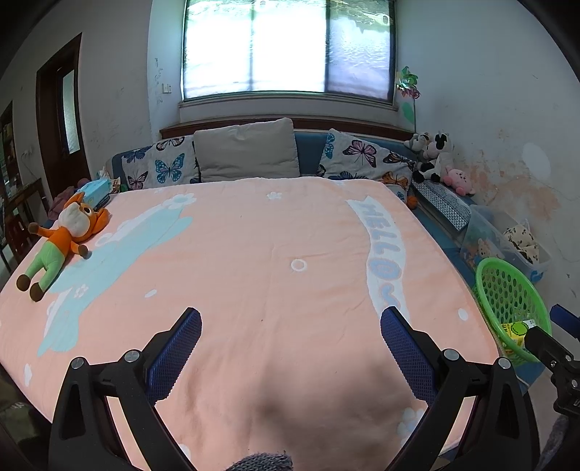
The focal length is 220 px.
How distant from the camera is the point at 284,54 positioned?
1432 mm

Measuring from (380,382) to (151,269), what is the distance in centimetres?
37.8

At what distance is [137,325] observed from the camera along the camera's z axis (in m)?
0.239

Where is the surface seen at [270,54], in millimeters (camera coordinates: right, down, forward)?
(-166, -1698, 1427)

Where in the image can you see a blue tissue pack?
(94, 190)

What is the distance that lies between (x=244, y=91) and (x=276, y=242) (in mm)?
1891

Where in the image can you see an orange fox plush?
(62, 243)

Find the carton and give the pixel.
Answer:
(517, 332)

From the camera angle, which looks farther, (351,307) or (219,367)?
(351,307)

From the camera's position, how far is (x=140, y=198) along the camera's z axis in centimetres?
56.1

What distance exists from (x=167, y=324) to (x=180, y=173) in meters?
1.137

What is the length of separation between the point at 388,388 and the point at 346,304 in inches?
5.03

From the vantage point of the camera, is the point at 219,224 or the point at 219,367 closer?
the point at 219,367

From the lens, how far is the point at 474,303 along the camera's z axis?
0.271 metres

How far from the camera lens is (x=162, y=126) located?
52.87 inches

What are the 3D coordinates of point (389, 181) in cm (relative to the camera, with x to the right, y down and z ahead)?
(58.7, -38.2, 118.8)

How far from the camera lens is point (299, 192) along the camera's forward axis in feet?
1.889

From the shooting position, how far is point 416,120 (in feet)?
4.408

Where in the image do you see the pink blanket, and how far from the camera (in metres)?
(254,272), 0.335 metres

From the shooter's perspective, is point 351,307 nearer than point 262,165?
Yes

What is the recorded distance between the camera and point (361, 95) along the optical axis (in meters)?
1.679
